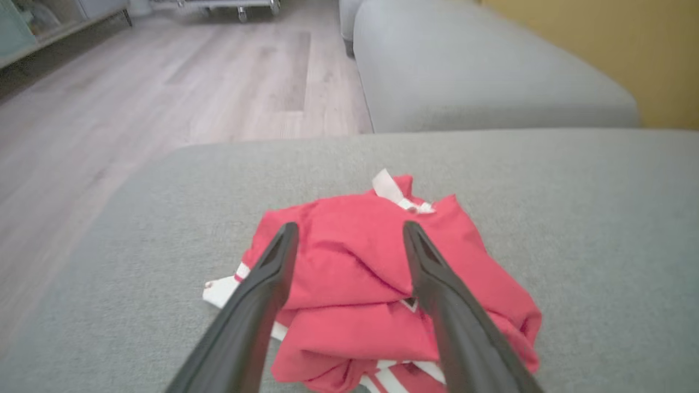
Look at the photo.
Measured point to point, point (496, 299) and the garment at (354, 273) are 0.085 metres apart.
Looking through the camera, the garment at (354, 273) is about 0.163 metres away.
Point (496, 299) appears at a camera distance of 0.156 metres.
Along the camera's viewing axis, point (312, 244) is 0.176 metres out.
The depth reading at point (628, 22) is 0.622 metres.
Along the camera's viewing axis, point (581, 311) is 0.203 metres out.
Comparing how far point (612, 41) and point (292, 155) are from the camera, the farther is point (612, 41).
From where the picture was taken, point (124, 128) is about 1.027 metres away.
